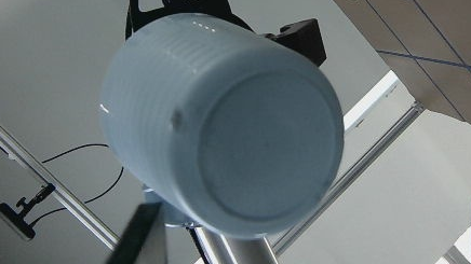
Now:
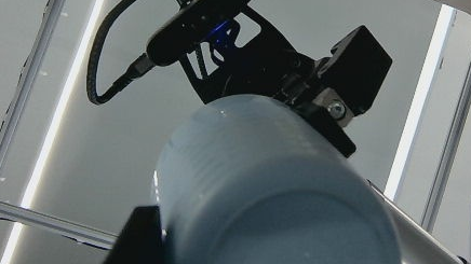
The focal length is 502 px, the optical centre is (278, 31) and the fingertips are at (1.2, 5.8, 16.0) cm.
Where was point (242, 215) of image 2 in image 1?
[239, 83]
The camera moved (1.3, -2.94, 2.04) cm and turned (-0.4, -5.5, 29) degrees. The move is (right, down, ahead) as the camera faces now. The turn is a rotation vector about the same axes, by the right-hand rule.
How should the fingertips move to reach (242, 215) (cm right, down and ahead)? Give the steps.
Same point in image 1: (239, 83)
Lens distortion: small
Without the rotation = (239, 83) rotated by (0.4, 5.5, -29) degrees = (314, 80)
Shift in y = 80 - 215 = -135 px
Pixels from centre = 80 - 31 = 49 px
Depth = (focal length × move down - pixels from centre × move ahead) / shift = (502 × (-2.94) - 49 × 2.04) / (-135) = (-1475.88 - 99.96) / (-135) = -1575.84 / (-135) = 11.7 cm
Right of the camera = (x - centre x) × depth / focal length = (242 - 278) × 11.7 / 502 = -0.8 cm
Down from the camera = (y - centre y) × depth / focal length = (215 - 31) × 11.7 / 502 = 4.3 cm
Offset = (right, down, depth) - fingertips = (-0.8, 4.3, 11.7) - (1.2, 5.8, 16.0) = (-2.0, -1.5, -4.3) cm
If I closed now, would that point be between the fingertips? no
